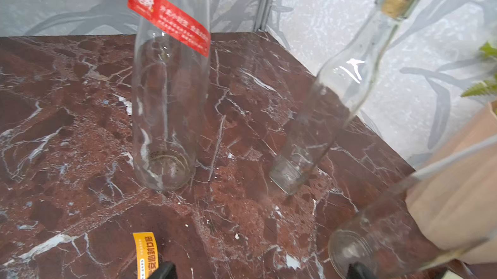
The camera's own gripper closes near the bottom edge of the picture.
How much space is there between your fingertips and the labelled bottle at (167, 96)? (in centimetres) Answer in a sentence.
The straight-line distance between the gripper tips and the labelled bottle at (167, 96) is 17.4 cm.

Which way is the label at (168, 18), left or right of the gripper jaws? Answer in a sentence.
To bring the tool in line with the label at (168, 18), nudge it left.

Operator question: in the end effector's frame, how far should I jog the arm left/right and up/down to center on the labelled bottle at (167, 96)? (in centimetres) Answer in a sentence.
The alignment correction needed for the labelled bottle at (167, 96) in the end effector's frame is 9.2 cm left and 3.9 cm up.

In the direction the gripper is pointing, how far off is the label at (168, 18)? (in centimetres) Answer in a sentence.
The fingertips would come level with the label at (168, 18) after a forward move of 13.3 cm.

